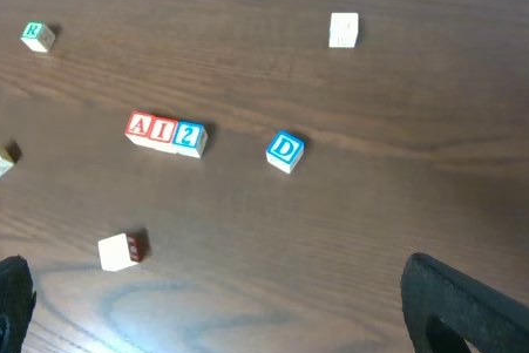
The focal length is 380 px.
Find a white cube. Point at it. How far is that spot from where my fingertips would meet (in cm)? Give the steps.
Where the fingertips would meet: at (210, 285), depth ~ 9.5 cm
White cube: at (344, 22), depth ~ 44.8 cm
Ahead = object depth - fingertip depth = 44.8 - 9.5 = 35.3 cm
Right of the fingertips ~ 15.8 cm
Down from the fingertips ~ -18.0 cm
Distance = sqrt(ahead**2 + right**2 + down**2) = sqrt(35.3**2 + 15.8**2 + (-18.0)**2) = 42.7 cm
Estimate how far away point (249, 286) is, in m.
0.39
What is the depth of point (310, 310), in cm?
36.8
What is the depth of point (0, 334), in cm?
8.6
